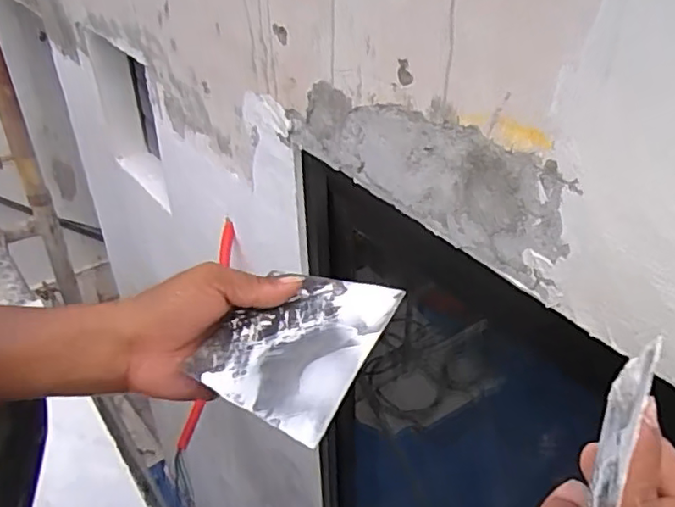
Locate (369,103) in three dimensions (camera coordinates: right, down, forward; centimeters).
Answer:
(3.4, -15.9, 64.5)

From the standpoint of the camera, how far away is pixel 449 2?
0.51 m

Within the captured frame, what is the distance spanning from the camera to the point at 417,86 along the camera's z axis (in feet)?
1.89

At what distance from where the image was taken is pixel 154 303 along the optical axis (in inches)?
14.96

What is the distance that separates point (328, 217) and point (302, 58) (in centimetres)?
25.8

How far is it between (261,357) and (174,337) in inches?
2.15

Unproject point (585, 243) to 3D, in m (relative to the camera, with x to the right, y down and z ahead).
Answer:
(0.195, -0.008, 0.468)

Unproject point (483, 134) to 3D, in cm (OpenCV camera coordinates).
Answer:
(12.7, -10.3, 52.2)

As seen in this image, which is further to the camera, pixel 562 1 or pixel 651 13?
pixel 562 1

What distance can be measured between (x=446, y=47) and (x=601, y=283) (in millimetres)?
242

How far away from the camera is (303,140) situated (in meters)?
0.80

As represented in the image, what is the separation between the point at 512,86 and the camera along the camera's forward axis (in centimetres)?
47.6

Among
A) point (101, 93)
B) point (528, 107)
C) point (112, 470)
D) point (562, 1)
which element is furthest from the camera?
point (101, 93)

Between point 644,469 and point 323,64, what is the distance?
0.58 meters

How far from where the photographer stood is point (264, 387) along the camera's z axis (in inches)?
14.03

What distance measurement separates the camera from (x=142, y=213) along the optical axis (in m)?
2.37

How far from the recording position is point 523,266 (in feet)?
1.76

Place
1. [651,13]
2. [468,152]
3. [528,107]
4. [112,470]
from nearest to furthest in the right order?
1. [651,13]
2. [528,107]
3. [468,152]
4. [112,470]

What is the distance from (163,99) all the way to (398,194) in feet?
2.38

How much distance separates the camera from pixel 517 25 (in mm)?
451

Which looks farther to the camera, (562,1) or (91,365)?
(562,1)

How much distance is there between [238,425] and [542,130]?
1.95m

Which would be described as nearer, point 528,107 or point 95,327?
point 95,327
